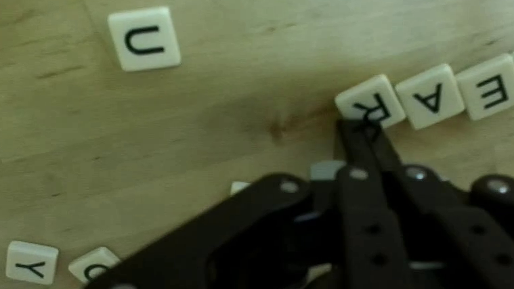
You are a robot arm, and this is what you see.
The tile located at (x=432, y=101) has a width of 1.8 cm.
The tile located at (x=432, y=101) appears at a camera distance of 16.6 cm.
